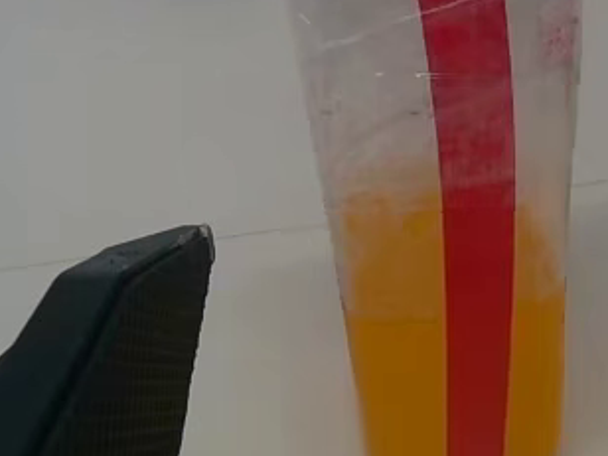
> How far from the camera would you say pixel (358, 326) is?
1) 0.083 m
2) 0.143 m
2
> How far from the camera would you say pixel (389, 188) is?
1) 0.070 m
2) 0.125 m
2
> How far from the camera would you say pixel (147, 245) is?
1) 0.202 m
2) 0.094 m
2
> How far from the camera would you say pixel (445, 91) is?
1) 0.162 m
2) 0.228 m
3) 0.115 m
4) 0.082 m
3
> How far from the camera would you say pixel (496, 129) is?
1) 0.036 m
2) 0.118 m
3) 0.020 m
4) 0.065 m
2
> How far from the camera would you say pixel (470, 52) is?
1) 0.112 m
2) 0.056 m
1
